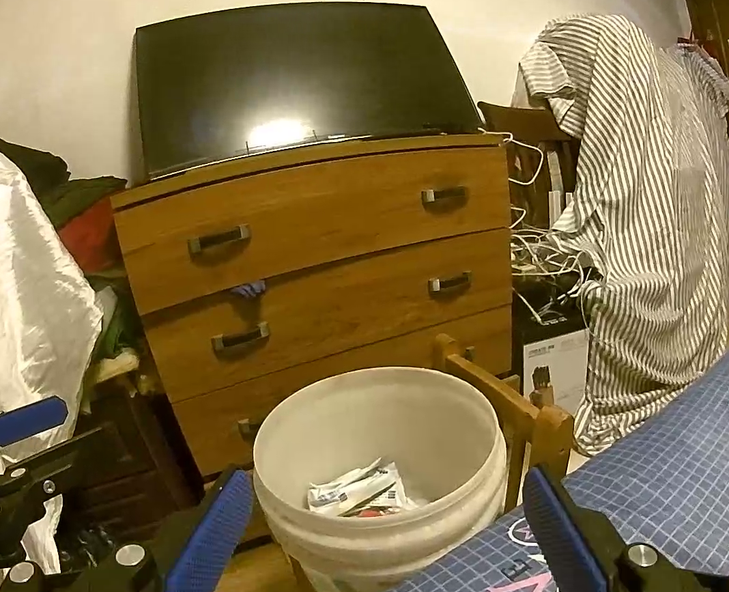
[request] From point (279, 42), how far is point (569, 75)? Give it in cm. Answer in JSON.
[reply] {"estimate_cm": 94.2}
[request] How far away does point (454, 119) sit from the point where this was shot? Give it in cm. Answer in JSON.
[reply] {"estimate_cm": 100.0}
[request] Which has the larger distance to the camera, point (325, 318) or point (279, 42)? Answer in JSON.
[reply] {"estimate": "point (279, 42)"}
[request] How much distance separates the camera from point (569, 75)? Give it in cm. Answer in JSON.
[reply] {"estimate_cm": 117.4}
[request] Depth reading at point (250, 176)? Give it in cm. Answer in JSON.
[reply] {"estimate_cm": 64.8}
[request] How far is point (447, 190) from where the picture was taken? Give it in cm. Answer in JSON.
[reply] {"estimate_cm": 77.1}
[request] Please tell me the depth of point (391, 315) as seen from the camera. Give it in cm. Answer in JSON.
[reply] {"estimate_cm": 81.1}
